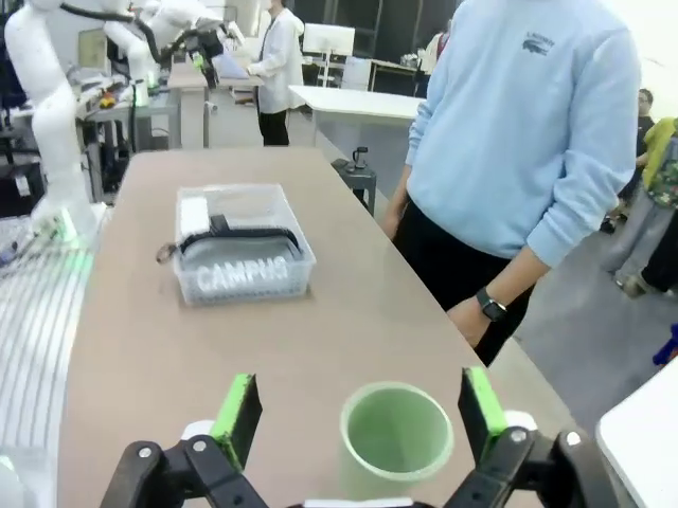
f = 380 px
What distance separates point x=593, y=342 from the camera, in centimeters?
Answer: 191.1 centimeters
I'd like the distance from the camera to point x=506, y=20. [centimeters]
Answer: 54.9 centimeters
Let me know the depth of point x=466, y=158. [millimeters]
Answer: 677 millimeters
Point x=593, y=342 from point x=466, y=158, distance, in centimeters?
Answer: 190.3 centimeters
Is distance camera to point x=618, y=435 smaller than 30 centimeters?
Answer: no
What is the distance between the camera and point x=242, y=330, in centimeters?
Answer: 54.1 centimeters
